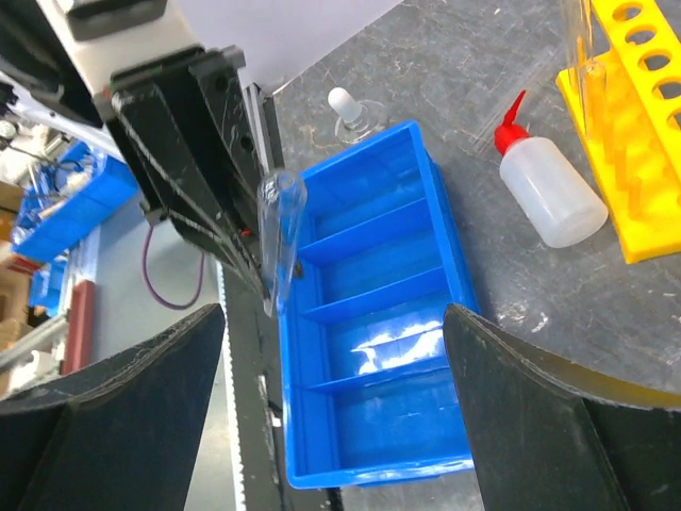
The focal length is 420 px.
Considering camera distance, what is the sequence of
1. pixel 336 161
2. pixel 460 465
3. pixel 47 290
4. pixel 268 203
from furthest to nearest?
pixel 47 290
pixel 336 161
pixel 460 465
pixel 268 203

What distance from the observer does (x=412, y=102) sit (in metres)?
0.58

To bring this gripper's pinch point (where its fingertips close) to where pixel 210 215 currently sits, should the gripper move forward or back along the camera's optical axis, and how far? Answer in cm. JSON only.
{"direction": "forward", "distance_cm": 7.1}

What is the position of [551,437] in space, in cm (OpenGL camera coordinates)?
(3.8, -3.2, -7.4)

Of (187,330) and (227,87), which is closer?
(187,330)

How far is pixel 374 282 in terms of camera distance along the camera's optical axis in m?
0.50

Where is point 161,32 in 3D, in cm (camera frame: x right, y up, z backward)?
(-8.6, 10.8, -19.9)

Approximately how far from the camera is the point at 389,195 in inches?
21.22

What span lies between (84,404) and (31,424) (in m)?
0.01

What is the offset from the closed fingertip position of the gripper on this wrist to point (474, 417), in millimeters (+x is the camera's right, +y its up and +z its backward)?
(40, -24, 33)

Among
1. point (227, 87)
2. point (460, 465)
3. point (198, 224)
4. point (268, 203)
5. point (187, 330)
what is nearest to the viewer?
point (187, 330)

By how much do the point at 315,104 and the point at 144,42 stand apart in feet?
1.71

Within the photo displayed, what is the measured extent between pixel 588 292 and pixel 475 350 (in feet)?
1.09

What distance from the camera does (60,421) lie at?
61mm

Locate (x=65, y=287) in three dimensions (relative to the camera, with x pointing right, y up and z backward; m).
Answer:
(-0.612, -0.070, -0.923)

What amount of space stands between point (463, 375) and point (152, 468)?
0.09m

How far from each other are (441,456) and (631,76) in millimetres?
375

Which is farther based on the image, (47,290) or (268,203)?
(47,290)

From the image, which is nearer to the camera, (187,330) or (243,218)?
(187,330)

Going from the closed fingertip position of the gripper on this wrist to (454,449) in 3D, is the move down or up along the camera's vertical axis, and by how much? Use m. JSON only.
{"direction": "down", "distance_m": 0.162}

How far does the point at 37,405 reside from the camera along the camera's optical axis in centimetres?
6.3

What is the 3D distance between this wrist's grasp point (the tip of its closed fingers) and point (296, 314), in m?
0.32

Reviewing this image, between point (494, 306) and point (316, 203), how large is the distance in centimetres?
26.1

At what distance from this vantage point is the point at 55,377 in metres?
0.84

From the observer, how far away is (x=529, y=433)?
0.273ft

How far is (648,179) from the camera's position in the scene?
0.38m

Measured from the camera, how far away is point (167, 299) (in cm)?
71.1
